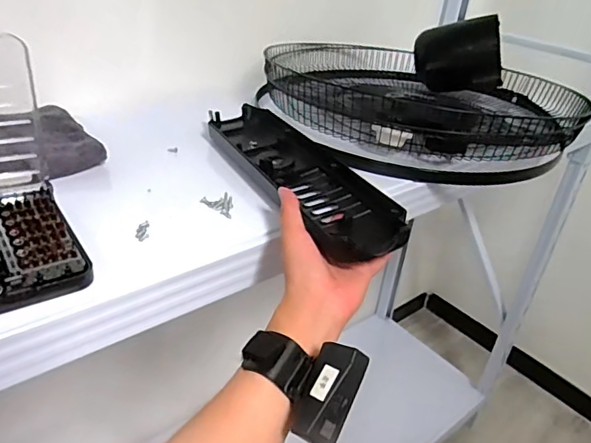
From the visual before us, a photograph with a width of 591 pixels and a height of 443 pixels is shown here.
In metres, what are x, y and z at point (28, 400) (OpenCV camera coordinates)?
(-0.513, 0.343, 0.954)

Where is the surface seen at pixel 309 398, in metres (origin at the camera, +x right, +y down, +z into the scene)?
(0.010, 0.125, 0.351)

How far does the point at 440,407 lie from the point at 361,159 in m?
0.852

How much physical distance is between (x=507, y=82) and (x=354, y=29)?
1.093ft

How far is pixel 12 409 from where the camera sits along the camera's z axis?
3.093ft

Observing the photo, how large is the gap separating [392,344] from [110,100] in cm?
101.3

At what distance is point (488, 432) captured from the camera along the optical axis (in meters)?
1.322

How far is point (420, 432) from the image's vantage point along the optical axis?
1.247 m

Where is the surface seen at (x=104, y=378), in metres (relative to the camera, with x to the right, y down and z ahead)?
(-0.393, 0.324, 1.023)

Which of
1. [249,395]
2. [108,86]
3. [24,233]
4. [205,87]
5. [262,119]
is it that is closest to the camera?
[249,395]

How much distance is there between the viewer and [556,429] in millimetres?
1389

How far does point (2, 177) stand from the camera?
18.15 inches

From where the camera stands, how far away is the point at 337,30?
40.83 inches

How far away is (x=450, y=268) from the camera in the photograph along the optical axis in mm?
1659

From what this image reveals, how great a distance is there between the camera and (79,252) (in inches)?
15.88

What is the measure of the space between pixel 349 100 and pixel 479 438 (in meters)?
1.019

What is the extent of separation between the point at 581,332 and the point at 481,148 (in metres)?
1.129

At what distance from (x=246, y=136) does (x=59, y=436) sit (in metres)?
0.744

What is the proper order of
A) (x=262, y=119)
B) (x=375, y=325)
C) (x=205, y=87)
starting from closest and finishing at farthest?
(x=262, y=119) → (x=205, y=87) → (x=375, y=325)

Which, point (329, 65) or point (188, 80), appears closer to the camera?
point (188, 80)

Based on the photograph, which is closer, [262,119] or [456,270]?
[262,119]

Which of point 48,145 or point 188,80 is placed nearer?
point 48,145

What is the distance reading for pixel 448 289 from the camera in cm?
169.1
